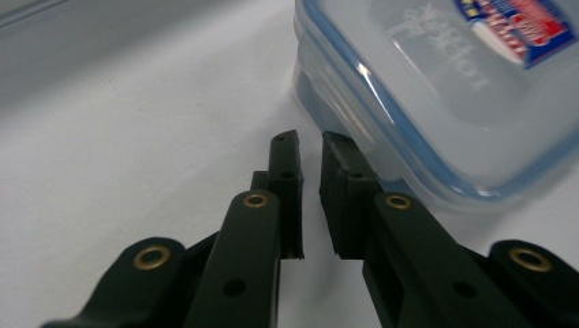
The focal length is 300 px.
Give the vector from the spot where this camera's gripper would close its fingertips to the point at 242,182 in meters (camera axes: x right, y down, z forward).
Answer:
(-0.029, 0.001, 0.005)

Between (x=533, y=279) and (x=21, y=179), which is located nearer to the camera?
(x=533, y=279)

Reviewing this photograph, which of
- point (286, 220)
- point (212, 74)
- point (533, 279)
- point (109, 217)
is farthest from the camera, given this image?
point (212, 74)

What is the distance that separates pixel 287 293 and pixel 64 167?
9.5 centimetres

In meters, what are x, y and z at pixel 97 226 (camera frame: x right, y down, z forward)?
(-0.068, 0.022, 0.104)

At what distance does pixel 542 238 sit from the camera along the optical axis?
5.00 inches

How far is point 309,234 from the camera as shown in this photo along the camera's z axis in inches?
4.46

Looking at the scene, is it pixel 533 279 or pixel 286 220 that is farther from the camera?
pixel 286 220

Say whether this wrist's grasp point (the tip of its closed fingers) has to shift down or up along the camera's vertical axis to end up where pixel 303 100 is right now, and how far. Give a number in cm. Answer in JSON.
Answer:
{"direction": "up", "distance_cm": 3.6}

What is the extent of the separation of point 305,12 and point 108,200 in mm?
95

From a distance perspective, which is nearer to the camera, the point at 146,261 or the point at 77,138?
the point at 146,261

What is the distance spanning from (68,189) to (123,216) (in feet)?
0.076

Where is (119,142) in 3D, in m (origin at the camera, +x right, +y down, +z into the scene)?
(-0.067, -0.008, 0.117)

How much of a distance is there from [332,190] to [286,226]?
20mm

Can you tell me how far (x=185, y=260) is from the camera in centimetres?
6.3

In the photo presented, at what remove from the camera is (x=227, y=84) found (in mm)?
134

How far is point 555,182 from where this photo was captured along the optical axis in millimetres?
139

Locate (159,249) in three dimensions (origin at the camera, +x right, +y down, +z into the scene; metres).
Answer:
(-0.028, 0.019, 0.064)

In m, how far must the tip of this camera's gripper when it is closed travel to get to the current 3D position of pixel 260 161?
0.025

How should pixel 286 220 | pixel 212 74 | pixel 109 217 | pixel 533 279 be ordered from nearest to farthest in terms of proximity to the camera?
pixel 533 279 < pixel 286 220 < pixel 109 217 < pixel 212 74

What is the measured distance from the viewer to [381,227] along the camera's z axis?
69 millimetres

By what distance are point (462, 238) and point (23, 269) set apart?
0.161 metres

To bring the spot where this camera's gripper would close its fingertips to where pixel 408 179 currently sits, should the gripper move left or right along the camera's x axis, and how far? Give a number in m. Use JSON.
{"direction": "right", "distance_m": 0.028}

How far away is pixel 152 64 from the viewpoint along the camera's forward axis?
5.23 inches

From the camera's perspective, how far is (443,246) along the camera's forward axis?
0.197 ft

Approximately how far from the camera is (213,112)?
0.128 metres

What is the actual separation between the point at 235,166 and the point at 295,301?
0.182 feet
